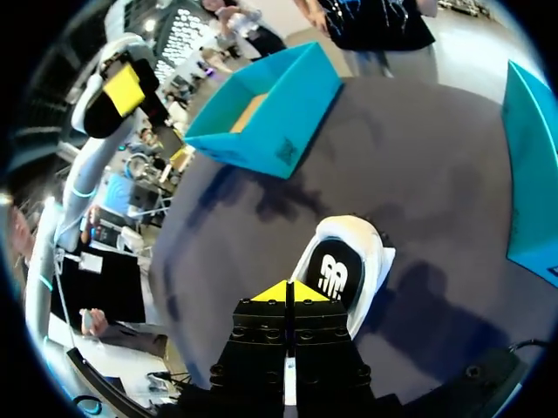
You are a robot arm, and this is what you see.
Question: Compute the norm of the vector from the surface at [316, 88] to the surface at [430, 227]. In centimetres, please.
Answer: 33 cm

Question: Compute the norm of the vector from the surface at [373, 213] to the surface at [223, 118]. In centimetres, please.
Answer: 56 cm

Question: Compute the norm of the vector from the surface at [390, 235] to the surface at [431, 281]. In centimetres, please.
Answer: 9 cm

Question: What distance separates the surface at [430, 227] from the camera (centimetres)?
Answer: 19 cm

